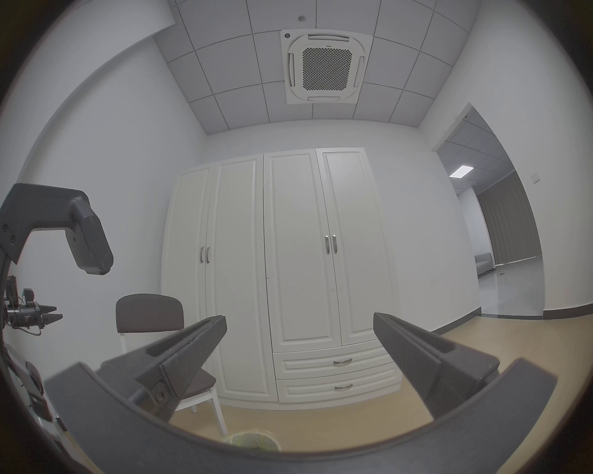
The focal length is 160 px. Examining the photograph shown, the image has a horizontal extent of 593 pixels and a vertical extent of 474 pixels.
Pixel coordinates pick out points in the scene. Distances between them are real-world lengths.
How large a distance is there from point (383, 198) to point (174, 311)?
2058 mm

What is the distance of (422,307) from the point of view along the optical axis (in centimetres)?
131.5

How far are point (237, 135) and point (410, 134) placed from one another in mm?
2668

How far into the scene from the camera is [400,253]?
147.1 cm

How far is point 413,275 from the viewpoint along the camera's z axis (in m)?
1.41

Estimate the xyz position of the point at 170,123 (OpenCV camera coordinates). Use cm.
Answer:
(-132.9, -120.5, 118.6)

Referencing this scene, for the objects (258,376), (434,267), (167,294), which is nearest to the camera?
(258,376)

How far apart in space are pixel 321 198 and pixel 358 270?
50.7 centimetres

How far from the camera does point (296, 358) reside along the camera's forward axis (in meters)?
0.78

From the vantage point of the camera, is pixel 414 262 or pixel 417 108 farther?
pixel 417 108

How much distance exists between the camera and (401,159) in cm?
178.6

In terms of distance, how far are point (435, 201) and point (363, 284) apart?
172.3 cm

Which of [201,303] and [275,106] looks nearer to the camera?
[201,303]

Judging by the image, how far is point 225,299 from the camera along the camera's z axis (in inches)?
34.51

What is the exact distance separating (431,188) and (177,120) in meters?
3.22

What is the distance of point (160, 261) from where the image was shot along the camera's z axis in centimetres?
111.8

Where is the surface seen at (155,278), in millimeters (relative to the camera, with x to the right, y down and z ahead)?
(-1173, 347, 1038)

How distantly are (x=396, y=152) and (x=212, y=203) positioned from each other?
2.31 m

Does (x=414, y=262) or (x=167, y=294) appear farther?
(x=414, y=262)

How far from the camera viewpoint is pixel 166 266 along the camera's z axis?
0.93 metres

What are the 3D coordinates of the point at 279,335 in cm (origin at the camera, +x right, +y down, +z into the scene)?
(-9.2, 56.1, 82.0)

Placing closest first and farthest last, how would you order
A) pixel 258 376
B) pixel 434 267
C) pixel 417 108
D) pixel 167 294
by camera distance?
pixel 258 376 < pixel 167 294 < pixel 434 267 < pixel 417 108

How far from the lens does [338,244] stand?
37.17 inches
